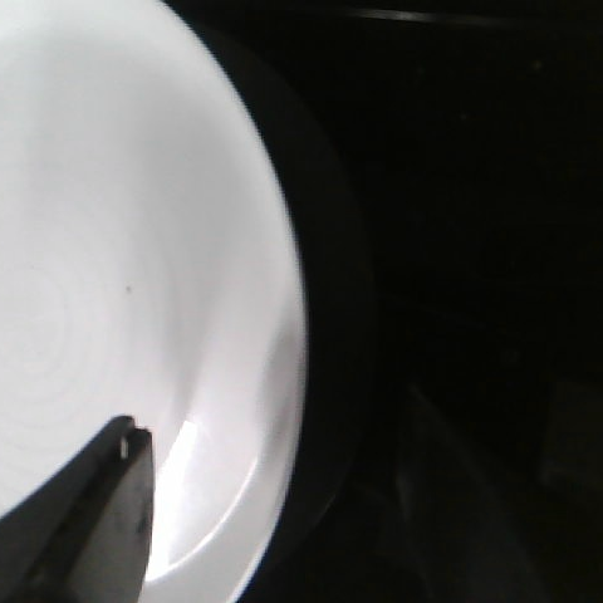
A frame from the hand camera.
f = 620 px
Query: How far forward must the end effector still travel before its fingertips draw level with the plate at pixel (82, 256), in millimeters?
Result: 56mm
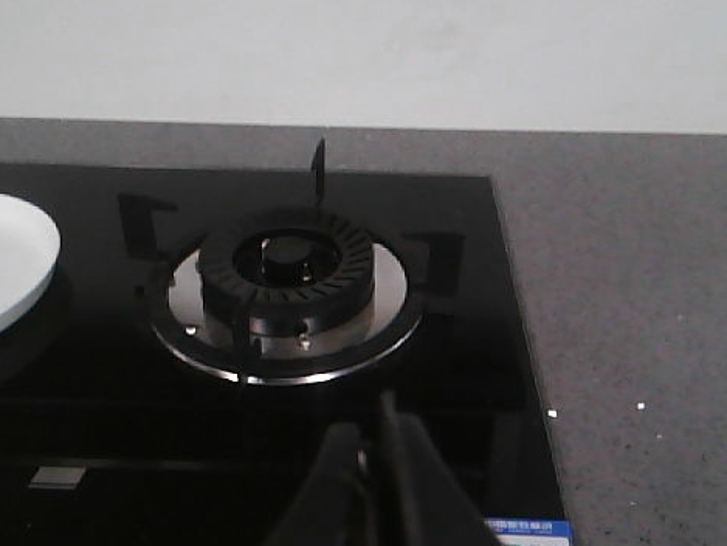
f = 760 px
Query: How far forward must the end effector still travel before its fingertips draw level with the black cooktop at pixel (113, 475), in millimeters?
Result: 216mm
